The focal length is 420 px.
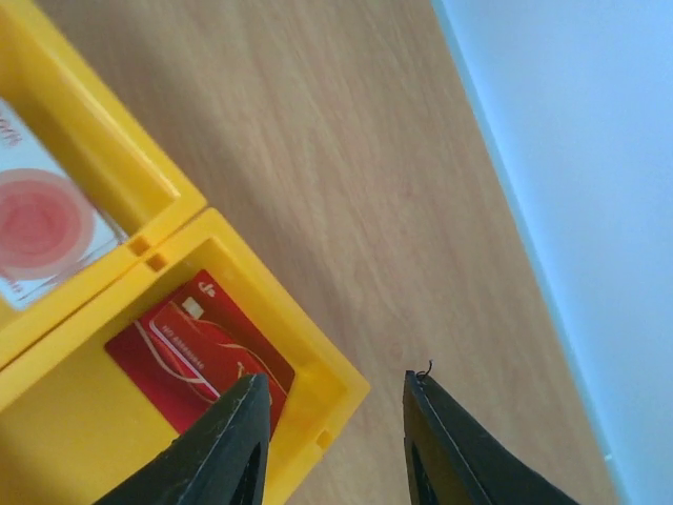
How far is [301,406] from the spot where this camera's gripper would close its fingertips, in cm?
13.8

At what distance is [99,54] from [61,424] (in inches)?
8.20

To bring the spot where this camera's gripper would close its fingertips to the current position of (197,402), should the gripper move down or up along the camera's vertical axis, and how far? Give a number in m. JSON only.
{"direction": "down", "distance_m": 0.044}

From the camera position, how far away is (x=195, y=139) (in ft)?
0.86

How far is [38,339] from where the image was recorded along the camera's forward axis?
0.15 m

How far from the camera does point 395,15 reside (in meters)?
0.36

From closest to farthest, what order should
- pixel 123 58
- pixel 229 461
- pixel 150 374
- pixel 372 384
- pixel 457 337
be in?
pixel 229 461, pixel 150 374, pixel 123 58, pixel 372 384, pixel 457 337

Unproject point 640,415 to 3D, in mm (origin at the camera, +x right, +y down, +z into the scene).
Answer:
(297, 160, 395)

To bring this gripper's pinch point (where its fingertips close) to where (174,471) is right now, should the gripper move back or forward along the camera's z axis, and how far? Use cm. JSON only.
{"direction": "back", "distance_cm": 4.0}

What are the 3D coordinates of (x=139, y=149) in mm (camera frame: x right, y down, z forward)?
(-82, -42, 174)

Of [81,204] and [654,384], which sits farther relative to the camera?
[654,384]

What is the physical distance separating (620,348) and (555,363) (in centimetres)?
6.2

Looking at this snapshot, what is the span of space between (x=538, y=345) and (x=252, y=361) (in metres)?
0.29

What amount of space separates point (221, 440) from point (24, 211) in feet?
0.62

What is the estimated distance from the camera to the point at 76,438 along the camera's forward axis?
0.686 ft

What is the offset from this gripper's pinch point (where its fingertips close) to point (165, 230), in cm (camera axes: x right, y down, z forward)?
(-7.1, -4.2, 7.8)

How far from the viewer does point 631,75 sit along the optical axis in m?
0.31

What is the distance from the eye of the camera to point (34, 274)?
0.630ft

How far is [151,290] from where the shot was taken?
20.4cm

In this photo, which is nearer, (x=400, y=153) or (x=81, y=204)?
(x=81, y=204)

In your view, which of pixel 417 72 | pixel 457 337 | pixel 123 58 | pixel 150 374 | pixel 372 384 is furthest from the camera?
pixel 417 72

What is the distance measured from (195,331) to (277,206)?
0.356 feet

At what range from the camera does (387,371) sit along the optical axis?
0.30 meters

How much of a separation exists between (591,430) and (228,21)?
48.5 centimetres

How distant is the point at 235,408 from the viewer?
7.4 centimetres

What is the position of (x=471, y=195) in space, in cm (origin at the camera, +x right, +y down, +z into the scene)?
(12.5, -4.9, 37.3)

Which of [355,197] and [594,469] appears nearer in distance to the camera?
[355,197]
